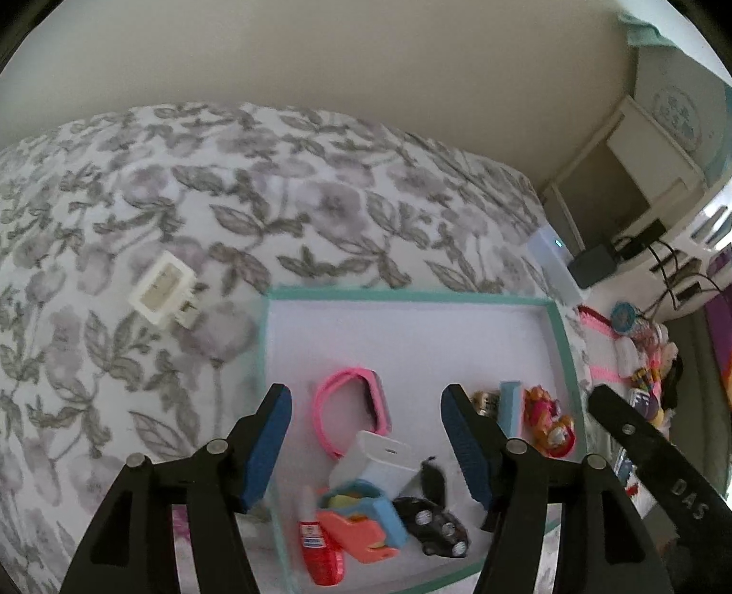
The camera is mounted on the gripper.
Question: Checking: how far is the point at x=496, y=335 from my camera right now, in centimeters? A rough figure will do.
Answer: Around 27 centimeters.

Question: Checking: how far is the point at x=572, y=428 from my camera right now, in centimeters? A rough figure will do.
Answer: Around 20 centimeters.

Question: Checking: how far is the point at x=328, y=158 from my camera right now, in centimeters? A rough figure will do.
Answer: Around 32 centimeters.

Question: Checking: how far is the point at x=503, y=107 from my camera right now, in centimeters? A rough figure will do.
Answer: Around 37 centimeters.

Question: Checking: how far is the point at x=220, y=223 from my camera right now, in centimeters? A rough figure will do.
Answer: Around 24 centimeters.

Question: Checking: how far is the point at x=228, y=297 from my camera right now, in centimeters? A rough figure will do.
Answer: Around 21 centimeters.

